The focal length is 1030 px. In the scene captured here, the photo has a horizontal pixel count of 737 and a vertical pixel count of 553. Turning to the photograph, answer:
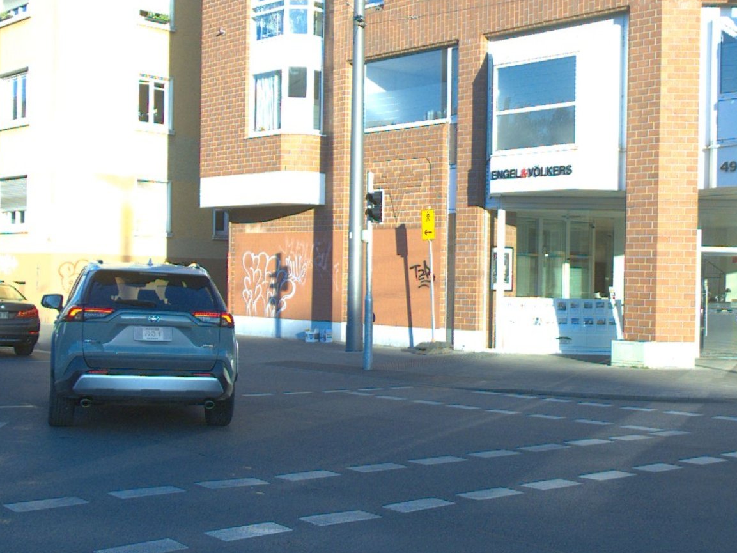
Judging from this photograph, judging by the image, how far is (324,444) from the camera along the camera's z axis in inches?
384

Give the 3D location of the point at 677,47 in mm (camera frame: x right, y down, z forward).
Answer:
(5731, -4040, 18859)

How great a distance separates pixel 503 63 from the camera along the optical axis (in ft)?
69.1

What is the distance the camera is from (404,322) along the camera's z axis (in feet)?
78.1

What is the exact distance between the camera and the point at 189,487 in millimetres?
7540

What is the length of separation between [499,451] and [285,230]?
18084 millimetres

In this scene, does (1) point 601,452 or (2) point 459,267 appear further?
(2) point 459,267

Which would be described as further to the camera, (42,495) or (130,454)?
(130,454)

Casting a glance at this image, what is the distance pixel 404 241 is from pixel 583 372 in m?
7.27

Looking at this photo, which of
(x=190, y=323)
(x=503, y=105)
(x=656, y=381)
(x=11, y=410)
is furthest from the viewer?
(x=503, y=105)

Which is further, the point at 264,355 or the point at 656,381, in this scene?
the point at 264,355

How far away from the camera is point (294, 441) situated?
990 centimetres

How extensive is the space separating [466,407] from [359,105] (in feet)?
36.6

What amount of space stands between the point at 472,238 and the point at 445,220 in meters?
0.98

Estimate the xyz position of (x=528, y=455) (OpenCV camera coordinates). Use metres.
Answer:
(1.45, 1.54, 9.25)

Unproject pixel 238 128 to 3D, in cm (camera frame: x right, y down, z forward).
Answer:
(-333, -364, 2681)

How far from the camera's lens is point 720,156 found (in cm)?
1871

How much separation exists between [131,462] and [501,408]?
5974 mm

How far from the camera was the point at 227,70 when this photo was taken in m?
27.3

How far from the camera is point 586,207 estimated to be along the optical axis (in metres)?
22.0

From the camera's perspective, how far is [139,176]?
35122 mm

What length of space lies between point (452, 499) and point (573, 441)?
10.7 ft

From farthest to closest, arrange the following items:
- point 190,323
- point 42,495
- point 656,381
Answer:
point 656,381 → point 190,323 → point 42,495
